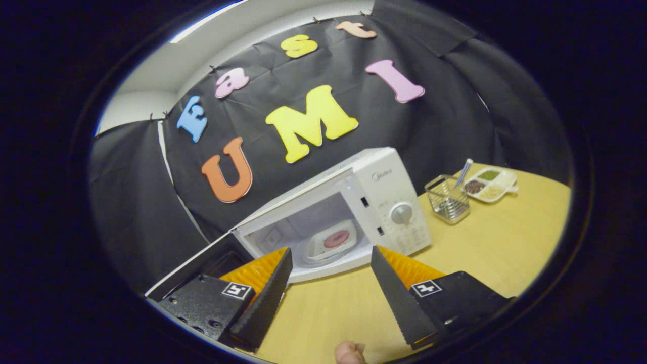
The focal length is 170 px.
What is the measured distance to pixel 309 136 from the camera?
24.41 inches

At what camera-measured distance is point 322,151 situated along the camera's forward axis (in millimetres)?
630

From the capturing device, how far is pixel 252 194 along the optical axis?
2.217ft

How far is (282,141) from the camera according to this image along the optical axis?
0.648 metres

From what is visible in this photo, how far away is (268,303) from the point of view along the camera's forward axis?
71 millimetres

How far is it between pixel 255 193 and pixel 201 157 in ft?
1.214

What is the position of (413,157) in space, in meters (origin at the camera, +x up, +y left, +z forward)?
(0.123, -0.347, 0.555)

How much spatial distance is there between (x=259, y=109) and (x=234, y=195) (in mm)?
465

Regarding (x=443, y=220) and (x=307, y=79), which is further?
(x=307, y=79)

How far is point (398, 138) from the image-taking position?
559 millimetres

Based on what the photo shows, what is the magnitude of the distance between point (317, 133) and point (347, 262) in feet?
1.745

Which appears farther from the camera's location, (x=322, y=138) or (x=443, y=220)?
(x=322, y=138)

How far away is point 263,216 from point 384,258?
0.219 metres

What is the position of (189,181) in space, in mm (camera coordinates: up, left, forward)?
(25, 710, 632)

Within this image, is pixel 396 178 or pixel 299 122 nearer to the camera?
pixel 396 178

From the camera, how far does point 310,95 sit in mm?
583

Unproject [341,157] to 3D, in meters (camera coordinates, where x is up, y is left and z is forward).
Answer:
(0.122, -0.065, 0.613)

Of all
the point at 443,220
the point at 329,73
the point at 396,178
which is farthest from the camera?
the point at 329,73

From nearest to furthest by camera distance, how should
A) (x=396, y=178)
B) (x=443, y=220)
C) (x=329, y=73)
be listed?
(x=396, y=178)
(x=443, y=220)
(x=329, y=73)

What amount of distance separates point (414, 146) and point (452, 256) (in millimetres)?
490

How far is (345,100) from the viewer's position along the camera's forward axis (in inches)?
22.75

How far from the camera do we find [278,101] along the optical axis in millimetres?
620

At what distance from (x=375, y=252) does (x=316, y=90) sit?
695mm
